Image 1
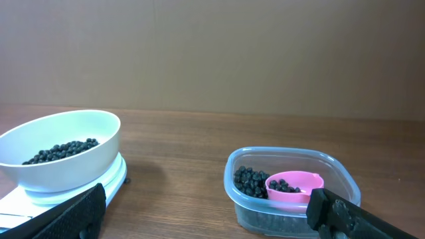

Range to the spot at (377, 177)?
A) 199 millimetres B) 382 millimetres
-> B) 382 millimetres
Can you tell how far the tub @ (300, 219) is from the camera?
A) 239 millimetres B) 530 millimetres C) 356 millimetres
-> A) 239 millimetres
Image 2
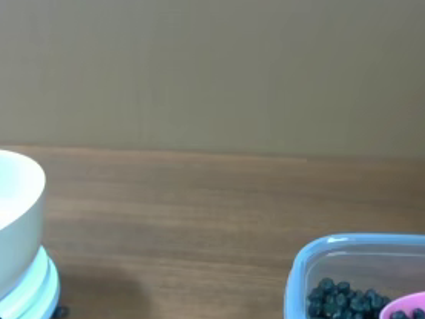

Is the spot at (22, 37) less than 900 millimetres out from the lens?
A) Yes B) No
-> A) Yes
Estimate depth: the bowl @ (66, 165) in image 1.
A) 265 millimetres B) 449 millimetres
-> A) 265 millimetres
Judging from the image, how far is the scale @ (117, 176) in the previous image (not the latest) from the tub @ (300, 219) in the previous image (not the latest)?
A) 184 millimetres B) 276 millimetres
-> B) 276 millimetres
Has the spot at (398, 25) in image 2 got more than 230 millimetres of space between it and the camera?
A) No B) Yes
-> B) Yes
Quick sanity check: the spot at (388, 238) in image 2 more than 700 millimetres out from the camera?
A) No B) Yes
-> A) No
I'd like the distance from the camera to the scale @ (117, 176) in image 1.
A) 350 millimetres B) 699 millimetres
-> A) 350 millimetres
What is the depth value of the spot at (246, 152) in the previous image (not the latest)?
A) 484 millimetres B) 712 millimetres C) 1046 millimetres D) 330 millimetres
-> D) 330 millimetres
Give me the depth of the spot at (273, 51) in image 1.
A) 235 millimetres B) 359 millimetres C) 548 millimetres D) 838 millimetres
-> C) 548 millimetres
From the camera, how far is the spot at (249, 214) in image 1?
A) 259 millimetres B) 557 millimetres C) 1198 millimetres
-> A) 259 millimetres
